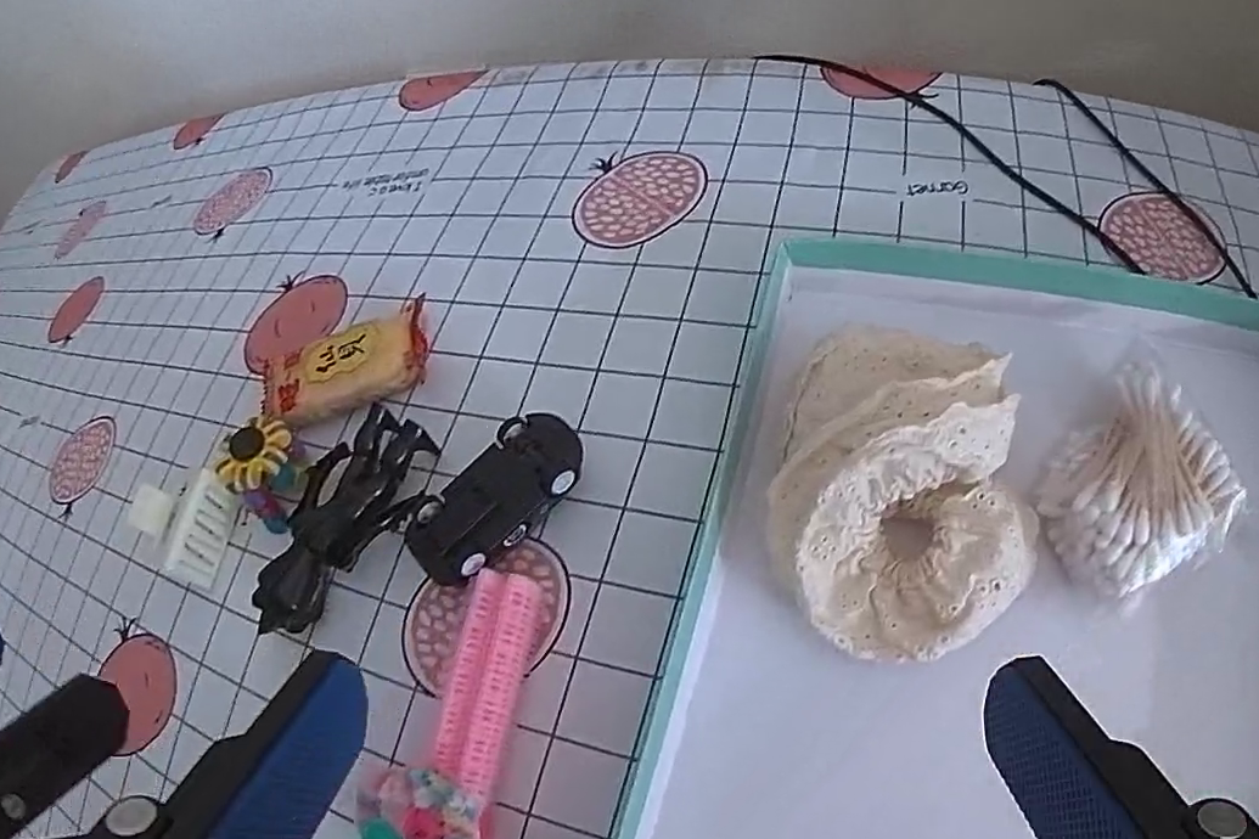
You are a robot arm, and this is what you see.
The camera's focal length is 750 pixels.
Q1. Work out how far the black toy car near (x=523, y=473) is from the camera's viewpoint. (in mm)
A1. about 269 millimeters

Q2. The black toy car near (x=523, y=473) length (mm)?
A2. about 75 millimeters

Q3. How far does the camera sit from the teal-rimmed white box near (x=1064, y=298) (mm)?
A3. about 264 millimeters

